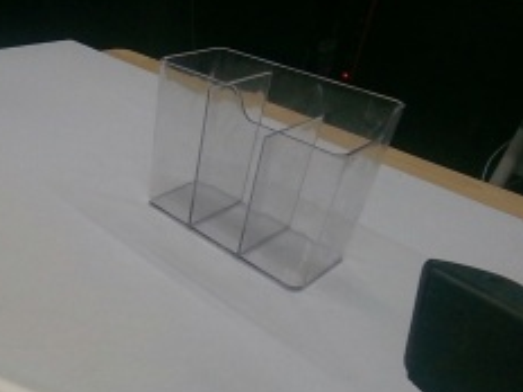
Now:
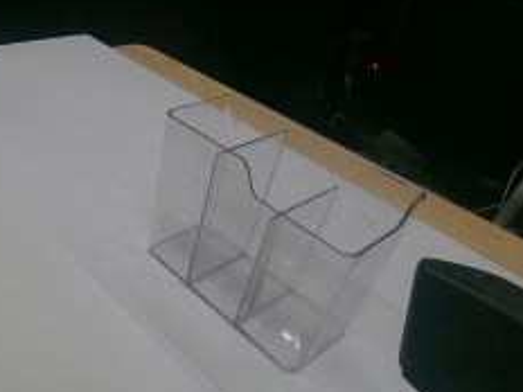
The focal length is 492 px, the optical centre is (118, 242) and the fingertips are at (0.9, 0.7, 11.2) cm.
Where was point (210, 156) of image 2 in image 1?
[204, 93]
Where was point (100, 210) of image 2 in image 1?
[98, 176]
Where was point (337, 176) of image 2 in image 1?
[324, 105]
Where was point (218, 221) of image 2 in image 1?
[212, 175]
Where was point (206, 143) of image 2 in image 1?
[199, 81]
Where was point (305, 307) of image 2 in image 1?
[301, 240]
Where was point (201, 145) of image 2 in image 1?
[195, 84]
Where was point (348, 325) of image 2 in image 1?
[344, 250]
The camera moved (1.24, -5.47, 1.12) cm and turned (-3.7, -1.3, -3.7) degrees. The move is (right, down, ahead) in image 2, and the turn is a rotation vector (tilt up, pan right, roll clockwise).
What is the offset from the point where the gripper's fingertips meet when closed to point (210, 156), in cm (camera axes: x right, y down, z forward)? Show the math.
Same point in image 1: (204, 93)
Lens distortion: small
Corrected for the turn = (204, 93) rotated by (3.7, 1.3, 3.7) degrees = (228, 63)
Disparity in y = 63 - 156 = -93 px
Pixels from centre = 63 - 242 = -179 px
Depth = (focal length × move down - pixels from centre × move ahead) / disparity = (492 × (-5.47) - (-179) × 1.12) / (-93) = (-2691.24 - (-200.48)) / (-93) = -2490.76 / (-93) = 26.8 cm
Right of the camera = (x - centre x) × depth / focal length = (210 - 118) × 26.8 / 492 = 5.0 cm
Down from the camera = (y - centre y) × depth / focal length = (156 - 242) × 26.8 / 492 = -4.7 cm
Offset = (right, down, depth) - fingertips = (5.0, -4.7, 26.8) - (0.9, 0.7, 11.2) = (4.1, -5.4, 15.6) cm
Between the fingers? no
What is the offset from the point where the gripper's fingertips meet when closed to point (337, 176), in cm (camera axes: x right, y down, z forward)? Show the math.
Same point in image 1: (324, 105)
Lens distortion: small
Corrected for the turn = (324, 105) rotated by (3.7, 1.3, 3.7) degrees = (351, 83)
Disparity in y = 83 - 176 = -93 px
Pixels from centre = 83 - 242 = -159 px
Depth = (focal length × move down - pixels from centre × move ahead) / disparity = (492 × (-5.47) - (-159) × 1.12) / (-93) = (-2691.24 - (-178.08)) / (-93) = -2513.16 / (-93) = 27.0 cm
Right of the camera = (x - centre x) × depth / focal length = (337 - 118) × 27.0 / 492 = 12.0 cm
Down from the camera = (y - centre y) × depth / focal length = (176 - 242) × 27.0 / 492 = -3.6 cm
Offset = (right, down, depth) - fingertips = (12.0, -3.6, 27.0) - (0.9, 0.7, 11.2) = (11.1, -4.3, 15.8) cm
Between the fingers? no
